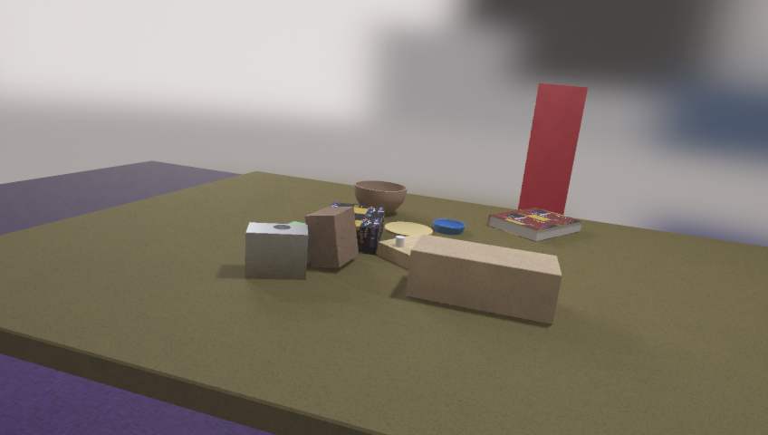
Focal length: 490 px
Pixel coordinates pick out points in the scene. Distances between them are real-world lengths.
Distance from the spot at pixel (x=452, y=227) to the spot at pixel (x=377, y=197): 16 centimetres
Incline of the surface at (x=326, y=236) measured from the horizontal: 90 deg
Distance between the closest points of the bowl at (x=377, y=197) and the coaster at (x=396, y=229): 4 centimetres
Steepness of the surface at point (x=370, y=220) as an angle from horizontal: 0 deg
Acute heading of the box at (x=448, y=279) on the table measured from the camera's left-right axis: 15 deg
